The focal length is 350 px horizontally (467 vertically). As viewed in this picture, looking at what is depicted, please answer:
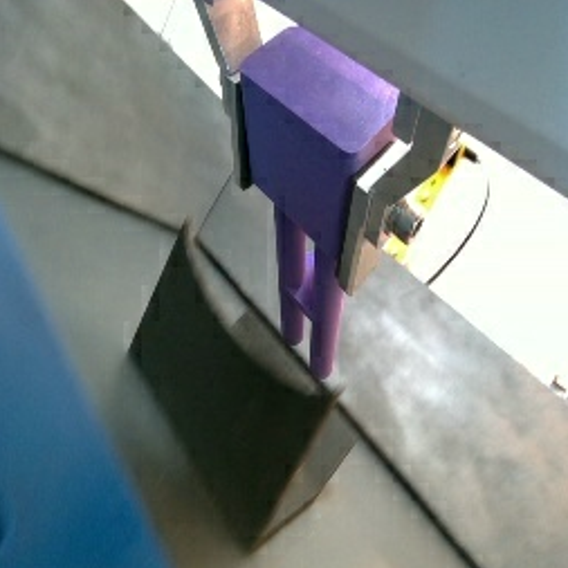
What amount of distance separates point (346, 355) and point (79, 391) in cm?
34.5

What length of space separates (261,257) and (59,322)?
314 mm

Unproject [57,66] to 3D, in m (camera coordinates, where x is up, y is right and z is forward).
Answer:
(0.166, -0.230, 0.351)

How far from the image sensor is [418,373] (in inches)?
15.92

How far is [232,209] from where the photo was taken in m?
0.548

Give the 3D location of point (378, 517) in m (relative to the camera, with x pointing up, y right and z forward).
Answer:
(-0.135, 0.073, 0.269)

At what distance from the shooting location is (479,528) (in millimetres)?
321

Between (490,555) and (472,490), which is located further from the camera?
(472,490)

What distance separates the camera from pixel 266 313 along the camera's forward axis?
1.451ft

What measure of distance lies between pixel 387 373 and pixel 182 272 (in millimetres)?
277

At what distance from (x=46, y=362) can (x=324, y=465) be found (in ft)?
0.609

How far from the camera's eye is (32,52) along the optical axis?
0.332 metres

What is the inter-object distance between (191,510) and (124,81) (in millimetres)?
400

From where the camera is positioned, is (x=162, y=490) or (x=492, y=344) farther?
(x=492, y=344)

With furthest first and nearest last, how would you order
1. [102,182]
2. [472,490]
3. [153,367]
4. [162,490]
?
[102,182], [472,490], [153,367], [162,490]

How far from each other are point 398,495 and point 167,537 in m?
0.247

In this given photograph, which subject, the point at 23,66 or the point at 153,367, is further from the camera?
the point at 23,66

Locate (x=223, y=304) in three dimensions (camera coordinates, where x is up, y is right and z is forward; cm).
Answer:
(-1.8, -7.0, 40.6)

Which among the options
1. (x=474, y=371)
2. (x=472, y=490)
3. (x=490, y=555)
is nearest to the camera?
(x=490, y=555)

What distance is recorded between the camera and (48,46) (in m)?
0.345

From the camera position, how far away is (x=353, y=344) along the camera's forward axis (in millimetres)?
422

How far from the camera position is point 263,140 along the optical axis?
0.135 metres

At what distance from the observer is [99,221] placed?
348 millimetres
